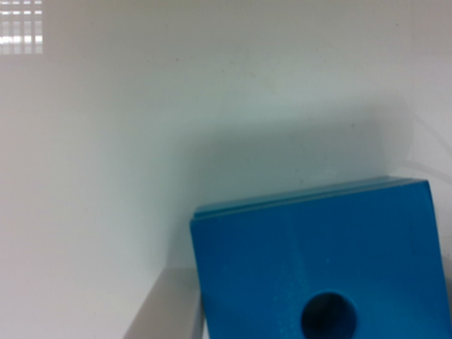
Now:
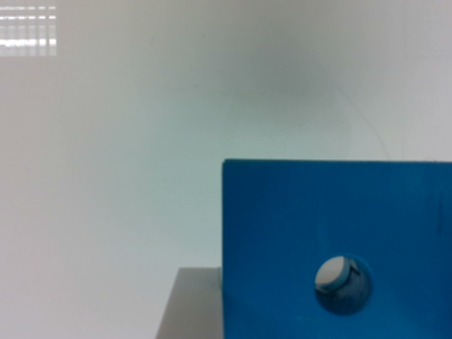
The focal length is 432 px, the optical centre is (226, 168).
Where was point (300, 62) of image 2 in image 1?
[357, 18]
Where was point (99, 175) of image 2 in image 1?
[16, 213]
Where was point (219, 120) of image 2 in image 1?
[220, 118]
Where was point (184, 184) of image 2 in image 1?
[161, 226]
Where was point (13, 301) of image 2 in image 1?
out of view
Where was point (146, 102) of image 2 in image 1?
[94, 87]
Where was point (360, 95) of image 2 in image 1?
out of view
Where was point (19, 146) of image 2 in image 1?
out of view
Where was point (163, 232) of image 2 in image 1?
[125, 307]
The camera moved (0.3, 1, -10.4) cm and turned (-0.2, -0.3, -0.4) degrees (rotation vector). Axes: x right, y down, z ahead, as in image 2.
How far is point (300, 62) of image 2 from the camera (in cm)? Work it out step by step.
Match in image 1: (357, 18)
Lens distortion: small
Corrected for the turn = (357, 18) rotated by (0.2, 0.3, 0.4) degrees = (361, 17)
Disparity in x = 361 - 300 = 61 px
Pixels from centre = 361 - 226 = 135 px
Depth = (focal length × move right - pixels from centre × move ahead) / disparity = (432 × 0.3 - 135 × (-10.4)) / 61 = (129.6 - (-1404)) / 61 = 1533.6 / 61 = 25.1 cm
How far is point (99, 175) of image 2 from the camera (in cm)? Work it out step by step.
Match in image 1: (16, 213)
Lens distortion: small
Corrected for the turn = (16, 213) rotated by (0.2, 0.3, 0.4) degrees = (19, 210)
Disparity in x = 19 - 99 = -80 px
Pixels from centre = 19 - 226 = -207 px
Depth = (focal length × move right - pixels from centre × move ahead) / disparity = (432 × 0.3 - (-207) × (-10.4)) / (-80) = (129.6 - 2152.8) / (-80) = -2023.2 / (-80) = 25.3 cm
